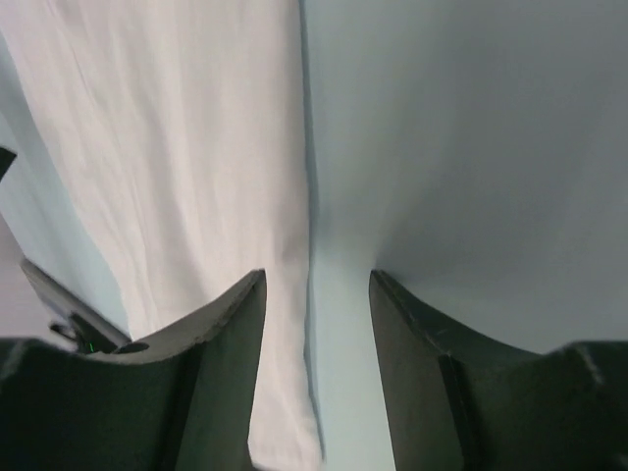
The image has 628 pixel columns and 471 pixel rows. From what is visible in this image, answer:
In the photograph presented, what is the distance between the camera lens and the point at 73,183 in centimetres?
32.0

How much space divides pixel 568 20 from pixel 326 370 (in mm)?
183

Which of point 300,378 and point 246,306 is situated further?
point 300,378

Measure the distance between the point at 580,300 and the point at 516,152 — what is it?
0.157ft

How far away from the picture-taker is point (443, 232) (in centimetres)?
13.2

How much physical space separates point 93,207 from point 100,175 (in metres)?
0.057

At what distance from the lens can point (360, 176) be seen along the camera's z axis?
0.467 ft

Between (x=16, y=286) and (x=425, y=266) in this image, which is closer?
(x=425, y=266)

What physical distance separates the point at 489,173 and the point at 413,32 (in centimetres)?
4.7

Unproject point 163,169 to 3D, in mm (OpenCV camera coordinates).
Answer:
(-88, -40, 218)

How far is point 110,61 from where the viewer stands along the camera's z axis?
204mm

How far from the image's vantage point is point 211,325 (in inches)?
3.60

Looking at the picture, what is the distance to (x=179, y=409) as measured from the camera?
69 mm

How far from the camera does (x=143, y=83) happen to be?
19.4 cm

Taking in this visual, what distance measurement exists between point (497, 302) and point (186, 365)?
0.104 m

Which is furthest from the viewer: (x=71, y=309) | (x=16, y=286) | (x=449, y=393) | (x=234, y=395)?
(x=16, y=286)

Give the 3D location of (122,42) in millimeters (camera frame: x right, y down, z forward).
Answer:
(-98, -99, 190)

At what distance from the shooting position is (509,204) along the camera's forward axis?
114 millimetres

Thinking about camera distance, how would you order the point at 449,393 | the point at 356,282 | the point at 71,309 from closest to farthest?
the point at 449,393 < the point at 356,282 < the point at 71,309

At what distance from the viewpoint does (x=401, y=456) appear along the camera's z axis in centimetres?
10.3

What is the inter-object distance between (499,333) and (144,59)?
0.198 metres

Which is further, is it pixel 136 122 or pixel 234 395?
pixel 136 122

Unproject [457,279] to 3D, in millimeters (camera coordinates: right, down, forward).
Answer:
(50, 14, 135)
